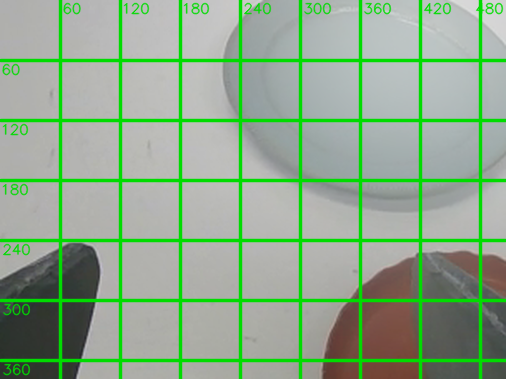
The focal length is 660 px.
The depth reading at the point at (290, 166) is 0.420 meters.
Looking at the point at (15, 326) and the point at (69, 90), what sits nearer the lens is the point at (15, 326).
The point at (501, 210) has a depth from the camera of 0.423 meters.
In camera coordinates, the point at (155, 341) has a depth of 0.360 meters.
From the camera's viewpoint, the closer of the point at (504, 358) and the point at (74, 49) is the point at (504, 358).
